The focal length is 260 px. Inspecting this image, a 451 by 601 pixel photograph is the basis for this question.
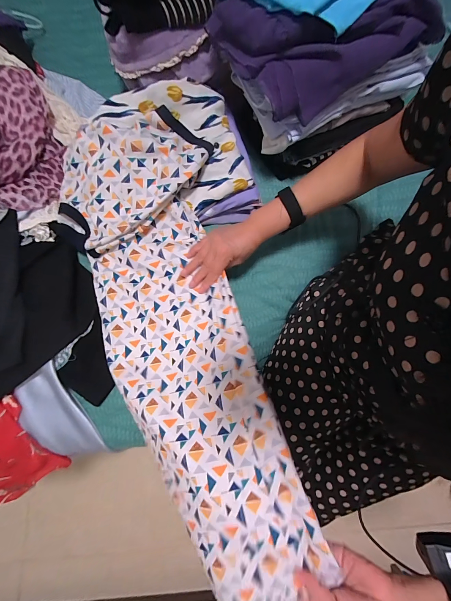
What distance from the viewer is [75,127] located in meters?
0.580

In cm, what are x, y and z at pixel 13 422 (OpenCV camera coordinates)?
(-37.7, 21.9, 47.7)

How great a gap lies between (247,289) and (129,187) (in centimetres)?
28.5

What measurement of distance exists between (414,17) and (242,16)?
0.262 meters

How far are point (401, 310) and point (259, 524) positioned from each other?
0.312m

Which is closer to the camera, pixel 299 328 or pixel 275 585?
pixel 275 585

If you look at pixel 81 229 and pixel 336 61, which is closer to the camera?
pixel 336 61

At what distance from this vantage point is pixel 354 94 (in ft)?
1.432

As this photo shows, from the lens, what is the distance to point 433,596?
0.849ft

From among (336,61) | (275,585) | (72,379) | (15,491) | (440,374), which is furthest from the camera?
(15,491)

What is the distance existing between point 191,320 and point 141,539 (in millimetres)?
958

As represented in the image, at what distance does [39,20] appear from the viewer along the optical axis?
68.2cm

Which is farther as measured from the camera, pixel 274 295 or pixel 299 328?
pixel 274 295

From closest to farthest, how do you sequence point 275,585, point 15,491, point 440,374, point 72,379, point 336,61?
point 440,374, point 275,585, point 336,61, point 72,379, point 15,491

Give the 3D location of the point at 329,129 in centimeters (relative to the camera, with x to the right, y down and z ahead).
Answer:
(19.7, -32.1, 47.8)

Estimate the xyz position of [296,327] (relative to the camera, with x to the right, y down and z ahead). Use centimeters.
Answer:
(13.0, 5.0, 46.7)

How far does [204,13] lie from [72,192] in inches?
15.40

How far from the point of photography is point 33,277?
1.600ft

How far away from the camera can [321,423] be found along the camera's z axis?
0.427 metres

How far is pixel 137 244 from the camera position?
489 mm

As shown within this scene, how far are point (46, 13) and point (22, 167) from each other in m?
0.546

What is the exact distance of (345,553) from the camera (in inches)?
12.39

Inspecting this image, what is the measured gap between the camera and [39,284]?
1.598 ft
